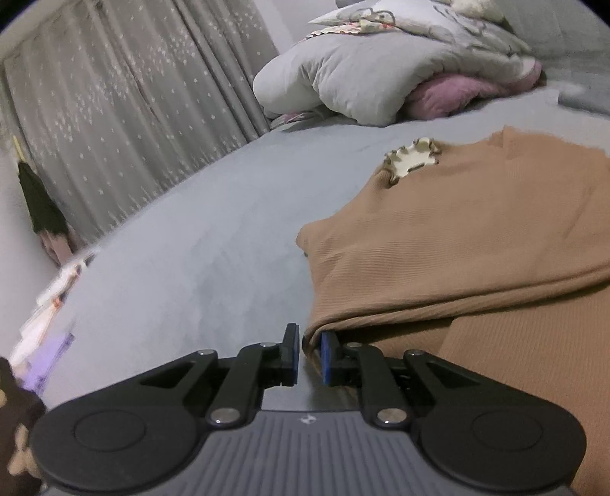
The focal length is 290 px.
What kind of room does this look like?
A bedroom.
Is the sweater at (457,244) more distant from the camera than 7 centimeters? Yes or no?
Yes
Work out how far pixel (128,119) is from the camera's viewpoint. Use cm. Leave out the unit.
164.7
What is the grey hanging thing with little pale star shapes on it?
It is a curtain.
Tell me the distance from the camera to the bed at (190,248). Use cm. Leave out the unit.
41.0
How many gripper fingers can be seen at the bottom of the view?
There are two gripper fingers.
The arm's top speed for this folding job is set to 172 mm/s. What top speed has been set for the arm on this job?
The arm's top speed is set to 172 mm/s.
